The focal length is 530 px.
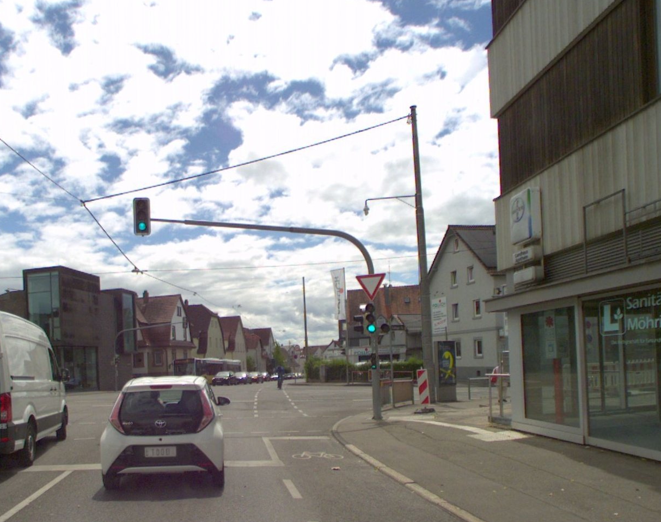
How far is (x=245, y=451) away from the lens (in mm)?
9282

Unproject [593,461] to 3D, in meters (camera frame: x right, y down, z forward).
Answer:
(3.50, 2.76, 7.79)

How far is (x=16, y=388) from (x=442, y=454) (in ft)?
22.2

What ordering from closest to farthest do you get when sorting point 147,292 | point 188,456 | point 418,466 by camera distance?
1. point 188,456
2. point 418,466
3. point 147,292

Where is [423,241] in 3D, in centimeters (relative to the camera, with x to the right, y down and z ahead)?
(355, -59, 2364)

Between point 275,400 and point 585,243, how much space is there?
55.5 ft

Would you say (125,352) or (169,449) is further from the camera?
(125,352)

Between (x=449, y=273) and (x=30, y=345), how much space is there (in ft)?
142

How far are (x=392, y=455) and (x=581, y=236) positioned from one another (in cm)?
430

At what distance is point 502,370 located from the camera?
1201 cm

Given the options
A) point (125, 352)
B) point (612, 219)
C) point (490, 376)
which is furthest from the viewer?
point (125, 352)

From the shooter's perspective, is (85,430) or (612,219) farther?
(85,430)

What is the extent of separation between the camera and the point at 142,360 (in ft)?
188

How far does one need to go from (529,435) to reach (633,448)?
2331 millimetres

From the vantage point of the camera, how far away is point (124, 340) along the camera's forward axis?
4707 centimetres

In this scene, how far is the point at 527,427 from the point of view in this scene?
10371 millimetres

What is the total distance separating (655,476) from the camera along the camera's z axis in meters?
6.96

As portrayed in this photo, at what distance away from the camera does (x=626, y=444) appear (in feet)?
26.5

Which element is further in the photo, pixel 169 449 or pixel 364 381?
pixel 364 381

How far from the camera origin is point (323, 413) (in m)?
17.4

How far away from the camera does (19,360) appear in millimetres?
7588

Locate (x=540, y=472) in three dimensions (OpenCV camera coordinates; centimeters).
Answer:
(265, 274, 722)

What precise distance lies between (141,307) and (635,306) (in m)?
59.6
